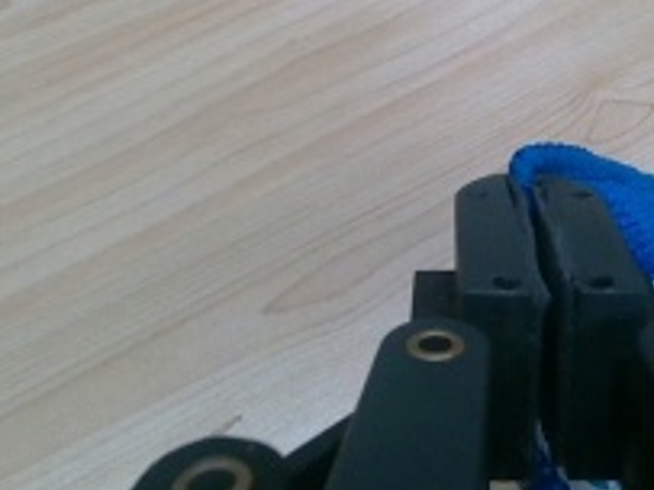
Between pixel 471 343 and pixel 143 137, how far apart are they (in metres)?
0.210

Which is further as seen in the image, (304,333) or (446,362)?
(304,333)

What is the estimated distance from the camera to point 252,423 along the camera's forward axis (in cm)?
21.3

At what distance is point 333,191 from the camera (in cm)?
24.2

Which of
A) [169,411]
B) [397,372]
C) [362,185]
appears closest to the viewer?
[397,372]

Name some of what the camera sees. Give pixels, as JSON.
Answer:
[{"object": "blue hem", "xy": [558, 166]}]

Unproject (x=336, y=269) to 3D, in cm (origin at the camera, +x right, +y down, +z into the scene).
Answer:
(0.4, 0.8, 23.0)

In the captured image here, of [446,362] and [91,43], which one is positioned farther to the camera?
[91,43]

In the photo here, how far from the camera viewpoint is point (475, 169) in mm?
239

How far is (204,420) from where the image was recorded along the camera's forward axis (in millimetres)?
216

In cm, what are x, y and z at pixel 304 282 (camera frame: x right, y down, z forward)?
(-0.6, 1.2, 22.9)

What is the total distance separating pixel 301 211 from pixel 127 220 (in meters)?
0.057

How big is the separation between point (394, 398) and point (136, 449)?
6.52 inches

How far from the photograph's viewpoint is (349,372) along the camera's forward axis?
21.6 cm

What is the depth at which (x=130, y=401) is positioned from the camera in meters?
0.221

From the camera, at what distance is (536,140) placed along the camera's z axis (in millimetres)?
241

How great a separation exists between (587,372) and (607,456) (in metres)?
0.011

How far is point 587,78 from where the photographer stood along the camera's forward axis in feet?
0.818
